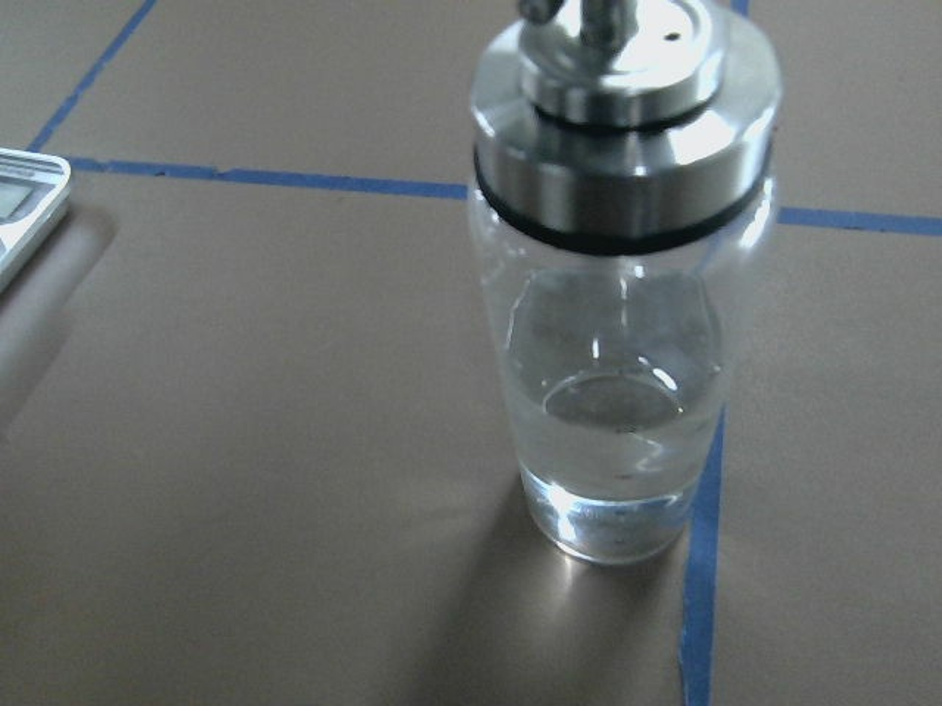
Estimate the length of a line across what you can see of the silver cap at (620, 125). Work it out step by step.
Actual size ≈ 4.7 cm
Endpoints: (477, 125), (771, 125)
Size in pixels = 771 − 477 = 294 px
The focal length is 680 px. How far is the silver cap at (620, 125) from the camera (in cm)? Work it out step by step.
Distance from the camera = focal length × actual size ÷ size in pixels = 680 × 4.7 ÷ 294 = 10.9 cm
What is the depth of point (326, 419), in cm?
27.8
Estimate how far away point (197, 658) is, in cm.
23.2
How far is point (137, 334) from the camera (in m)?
0.32
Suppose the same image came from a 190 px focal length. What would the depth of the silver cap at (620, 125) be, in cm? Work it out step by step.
Distance from the camera = focal length × actual size ÷ size in pixels = 190 × 4.7 ÷ 294 = 3.0 cm
